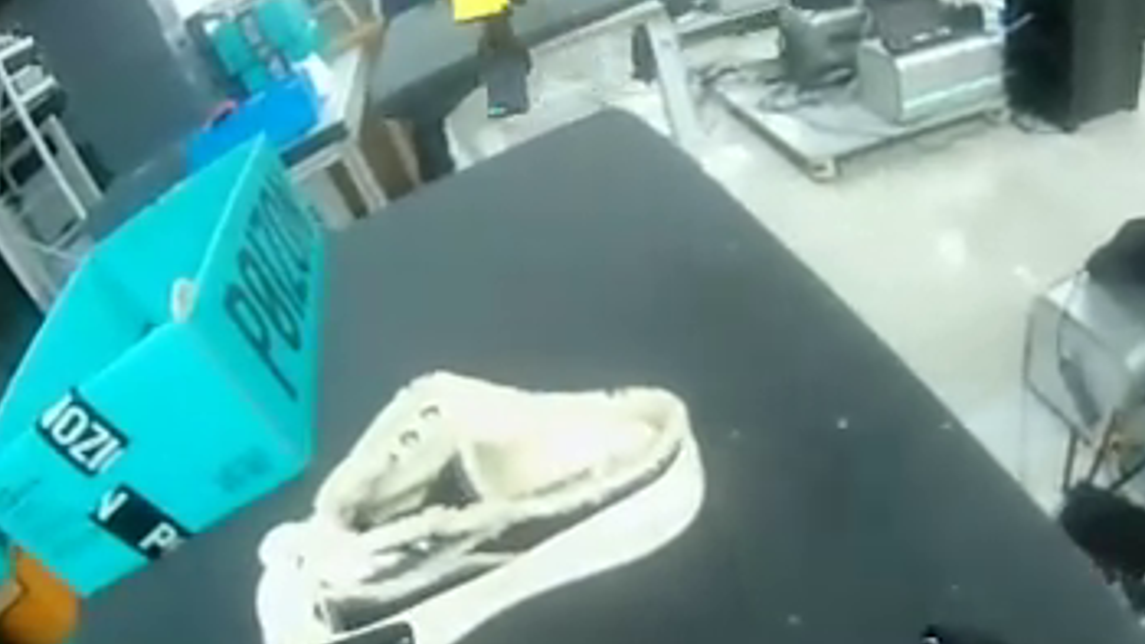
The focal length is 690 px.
[request] which way does the shoebox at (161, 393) need to move to get to the shoe? left or right?
[reply] Right
[request] Please say whether the shoe is too wide for gripper fingers that open to 8 cm.
[reply] Yes
